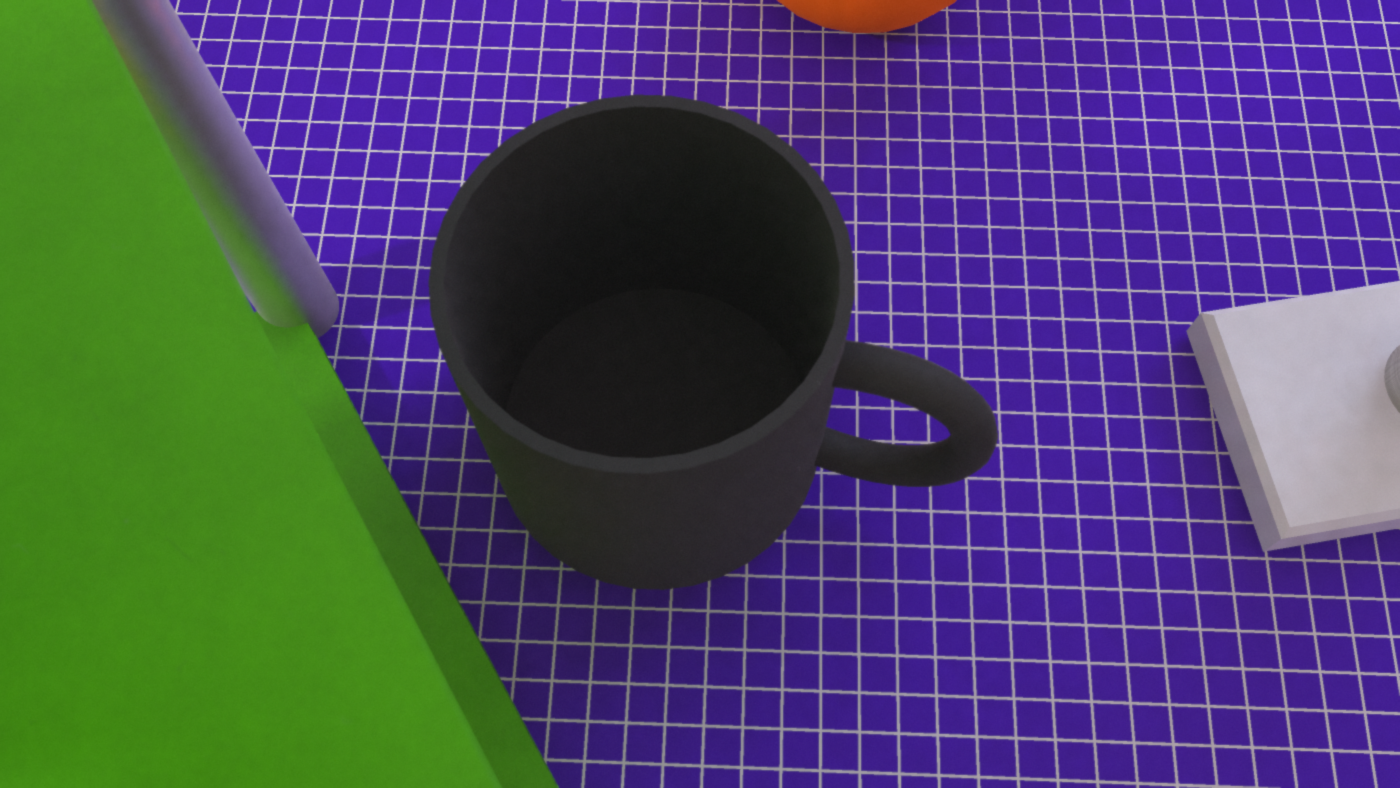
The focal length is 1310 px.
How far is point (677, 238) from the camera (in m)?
0.324
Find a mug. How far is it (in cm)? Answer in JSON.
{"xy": [669, 340], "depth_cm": 34.4}
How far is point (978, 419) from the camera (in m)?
0.268
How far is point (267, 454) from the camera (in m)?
0.165
